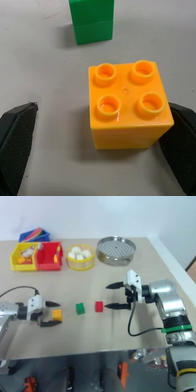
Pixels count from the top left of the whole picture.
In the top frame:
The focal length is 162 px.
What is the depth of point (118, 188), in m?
0.080
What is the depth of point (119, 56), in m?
0.127
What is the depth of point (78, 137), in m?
0.095
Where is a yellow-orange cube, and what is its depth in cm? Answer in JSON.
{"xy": [128, 104], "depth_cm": 7.1}
